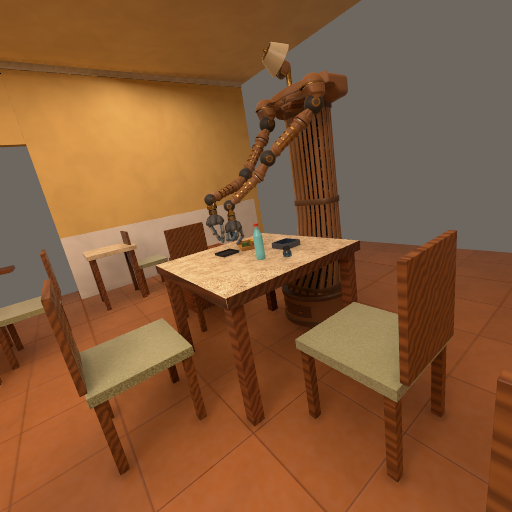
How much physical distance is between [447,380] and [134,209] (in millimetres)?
4183

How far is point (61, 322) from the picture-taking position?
111.7 centimetres

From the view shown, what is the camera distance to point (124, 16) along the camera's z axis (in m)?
2.70

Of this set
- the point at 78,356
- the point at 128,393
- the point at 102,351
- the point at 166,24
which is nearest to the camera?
the point at 78,356

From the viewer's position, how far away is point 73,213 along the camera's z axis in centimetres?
367.0

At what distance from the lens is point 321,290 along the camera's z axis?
2090mm

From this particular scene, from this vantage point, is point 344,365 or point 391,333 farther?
point 391,333

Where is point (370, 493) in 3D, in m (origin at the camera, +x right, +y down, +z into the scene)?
(0.434, 0.901, 1.018)

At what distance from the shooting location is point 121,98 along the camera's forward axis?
3.85 metres

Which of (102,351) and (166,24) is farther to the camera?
(166,24)

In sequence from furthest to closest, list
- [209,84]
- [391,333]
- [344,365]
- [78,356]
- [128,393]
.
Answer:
[209,84], [128,393], [78,356], [391,333], [344,365]

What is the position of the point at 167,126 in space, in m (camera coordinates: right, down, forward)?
(-1.409, -2.062, 4.273)

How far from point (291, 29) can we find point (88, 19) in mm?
2331

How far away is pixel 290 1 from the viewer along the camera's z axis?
114.13 inches

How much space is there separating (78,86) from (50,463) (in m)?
4.16

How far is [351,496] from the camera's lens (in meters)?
1.02

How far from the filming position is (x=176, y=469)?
4.033 feet

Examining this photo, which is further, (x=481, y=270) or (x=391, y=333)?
(x=481, y=270)

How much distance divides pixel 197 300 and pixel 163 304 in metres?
1.06

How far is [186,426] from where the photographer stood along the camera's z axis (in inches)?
57.03

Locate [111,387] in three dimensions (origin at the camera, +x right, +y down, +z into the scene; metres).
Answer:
(-0.626, 0.570, 1.163)

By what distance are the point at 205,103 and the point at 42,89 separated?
7.406 feet

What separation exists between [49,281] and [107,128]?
334.6 cm
